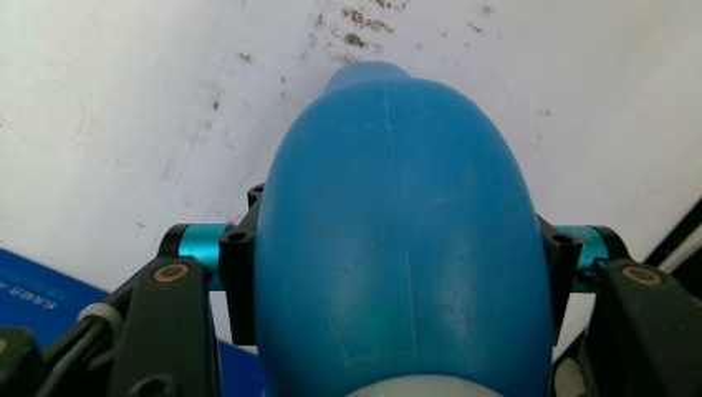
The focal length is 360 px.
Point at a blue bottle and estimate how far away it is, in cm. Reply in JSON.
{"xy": [403, 277], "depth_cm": 6.5}
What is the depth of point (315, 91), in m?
0.204
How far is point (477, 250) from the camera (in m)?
0.068
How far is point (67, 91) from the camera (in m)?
0.202
